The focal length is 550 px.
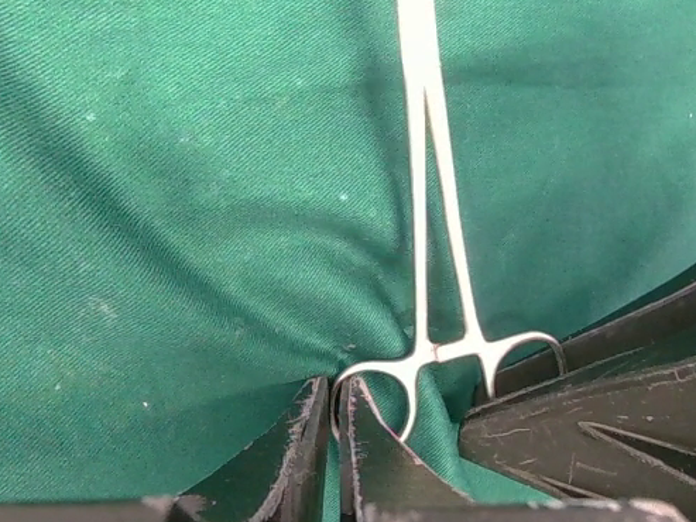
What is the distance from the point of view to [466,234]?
0.158m

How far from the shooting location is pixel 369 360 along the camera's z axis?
15.0cm

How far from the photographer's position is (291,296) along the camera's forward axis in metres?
0.139

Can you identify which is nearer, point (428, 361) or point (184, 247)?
point (184, 247)

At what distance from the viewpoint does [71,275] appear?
0.396ft

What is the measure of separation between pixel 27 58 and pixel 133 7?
0.93 inches

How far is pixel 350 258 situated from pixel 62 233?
0.219 feet

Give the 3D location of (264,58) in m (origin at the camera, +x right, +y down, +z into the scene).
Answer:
(-0.019, -0.047, 0.131)

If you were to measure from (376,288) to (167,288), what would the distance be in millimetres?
53

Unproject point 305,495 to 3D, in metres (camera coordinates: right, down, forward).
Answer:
(-0.006, 0.032, 0.073)

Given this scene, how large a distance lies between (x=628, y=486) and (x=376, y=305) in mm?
76

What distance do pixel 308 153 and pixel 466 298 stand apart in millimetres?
61

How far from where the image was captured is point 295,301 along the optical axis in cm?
13.9

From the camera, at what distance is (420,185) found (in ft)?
0.491

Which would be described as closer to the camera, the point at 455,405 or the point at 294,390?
the point at 294,390

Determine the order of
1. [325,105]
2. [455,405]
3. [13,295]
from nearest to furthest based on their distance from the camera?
[13,295] → [325,105] → [455,405]

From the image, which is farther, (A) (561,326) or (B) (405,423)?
(A) (561,326)

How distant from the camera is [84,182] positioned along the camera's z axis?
0.391 ft

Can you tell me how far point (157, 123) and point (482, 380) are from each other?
112mm

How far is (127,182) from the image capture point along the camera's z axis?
12.2 cm

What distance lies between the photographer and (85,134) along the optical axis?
119mm

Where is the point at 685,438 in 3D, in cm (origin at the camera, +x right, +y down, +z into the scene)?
(7.4, 3.9, 11.5)

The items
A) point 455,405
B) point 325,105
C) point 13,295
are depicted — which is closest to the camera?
point 13,295
